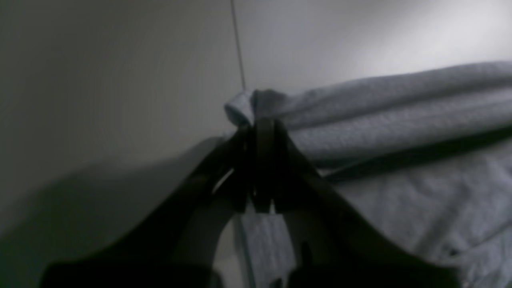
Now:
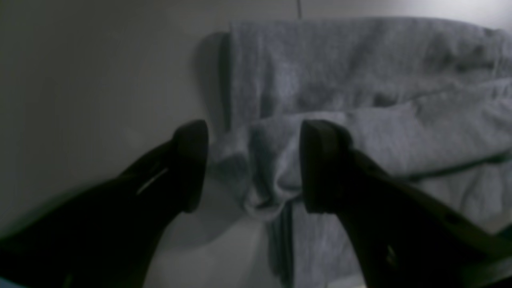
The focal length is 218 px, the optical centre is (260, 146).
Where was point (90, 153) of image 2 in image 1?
out of view
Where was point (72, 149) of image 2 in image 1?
out of view
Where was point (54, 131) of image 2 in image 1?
out of view
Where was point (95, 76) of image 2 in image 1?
out of view
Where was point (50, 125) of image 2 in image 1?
out of view
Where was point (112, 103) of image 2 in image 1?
out of view
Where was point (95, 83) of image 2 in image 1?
out of view
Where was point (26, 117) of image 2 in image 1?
out of view
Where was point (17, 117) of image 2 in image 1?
out of view
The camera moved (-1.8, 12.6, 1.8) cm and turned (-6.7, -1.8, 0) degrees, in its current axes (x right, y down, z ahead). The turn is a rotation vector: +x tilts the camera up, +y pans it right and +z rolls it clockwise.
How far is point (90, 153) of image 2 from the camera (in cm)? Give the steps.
Match in image 1: out of view, so can't triangulate
Depth ≈ 13.6 cm
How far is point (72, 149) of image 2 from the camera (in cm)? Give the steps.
Match in image 1: out of view, so can't triangulate
Depth ≈ 13.3 cm
